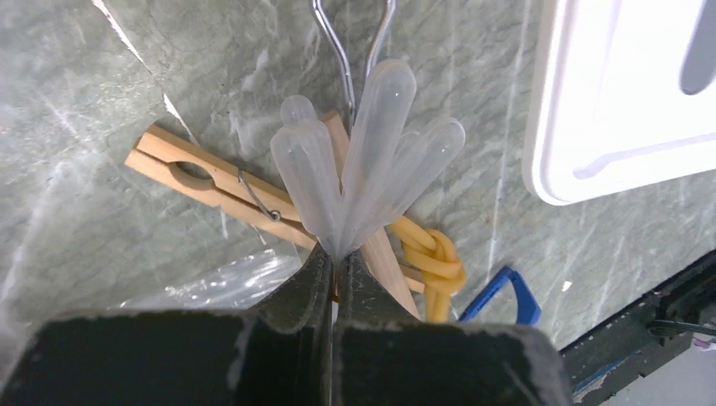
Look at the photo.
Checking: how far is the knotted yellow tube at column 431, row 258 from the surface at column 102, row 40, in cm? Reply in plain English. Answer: The surface at column 102, row 40 lies at a distance from the knotted yellow tube at column 431, row 258 of about 17.7 cm.
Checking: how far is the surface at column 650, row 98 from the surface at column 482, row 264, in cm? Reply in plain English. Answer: The surface at column 482, row 264 lies at a distance from the surface at column 650, row 98 of about 13.9 cm.
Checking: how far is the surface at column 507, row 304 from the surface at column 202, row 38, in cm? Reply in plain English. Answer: The surface at column 202, row 38 lies at a distance from the surface at column 507, row 304 of about 25.4 cm.
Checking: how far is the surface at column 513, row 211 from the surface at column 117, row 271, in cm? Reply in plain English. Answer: The surface at column 117, row 271 lies at a distance from the surface at column 513, row 211 of about 22.1 cm.
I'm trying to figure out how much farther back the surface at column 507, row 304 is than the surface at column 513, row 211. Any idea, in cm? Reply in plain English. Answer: The depth of the surface at column 507, row 304 exceeds that of the surface at column 513, row 211 by 3.7 cm.
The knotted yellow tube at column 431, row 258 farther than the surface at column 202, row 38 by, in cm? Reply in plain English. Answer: Along the optical axis, the knotted yellow tube at column 431, row 258 lies beyond the surface at column 202, row 38 by 6.4 cm.
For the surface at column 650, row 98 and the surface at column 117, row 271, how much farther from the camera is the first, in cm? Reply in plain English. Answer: The range offset of the surface at column 650, row 98 beyond the surface at column 117, row 271 is 4.8 cm.
